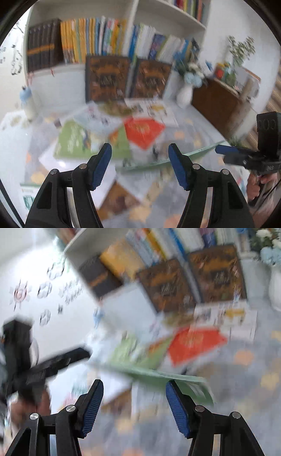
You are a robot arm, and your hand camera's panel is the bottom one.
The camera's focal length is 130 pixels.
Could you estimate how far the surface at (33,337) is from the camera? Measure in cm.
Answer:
About 122.0 cm.
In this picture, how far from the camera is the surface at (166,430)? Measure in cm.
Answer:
I'd estimate 21.0 cm.
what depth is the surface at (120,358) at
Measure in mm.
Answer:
That's 438 mm.
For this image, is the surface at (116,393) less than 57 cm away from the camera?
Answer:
Yes.
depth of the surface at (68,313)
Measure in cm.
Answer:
Approximately 164.2 cm.
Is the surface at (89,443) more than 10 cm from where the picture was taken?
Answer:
Yes.
